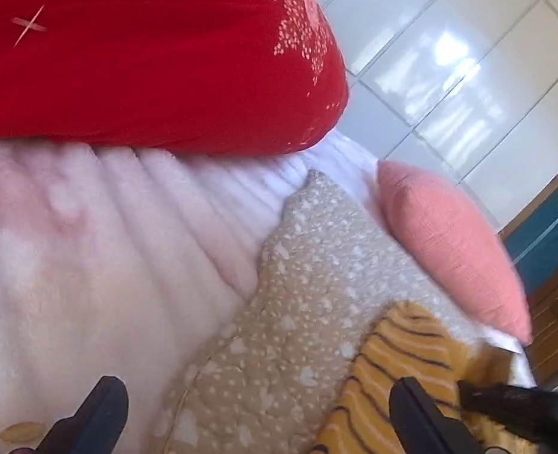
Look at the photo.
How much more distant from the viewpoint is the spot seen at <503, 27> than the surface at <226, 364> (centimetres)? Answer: 148.5 cm
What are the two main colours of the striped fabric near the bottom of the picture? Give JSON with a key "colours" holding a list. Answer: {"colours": ["orange", "black"]}
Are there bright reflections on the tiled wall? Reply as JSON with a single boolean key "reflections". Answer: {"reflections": true}
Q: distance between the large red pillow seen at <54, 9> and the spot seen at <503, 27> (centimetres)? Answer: 239.3 cm
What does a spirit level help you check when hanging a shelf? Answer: It shows whether the shelf is perfectly horizontal.
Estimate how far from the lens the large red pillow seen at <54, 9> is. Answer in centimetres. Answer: 12.6 cm
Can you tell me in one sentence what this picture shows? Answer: A tilted view of pillows and patterned fabrics lying on a pale, soft cover beside a shiny tiled wall, with dark gripper fingers at the bottom edge.
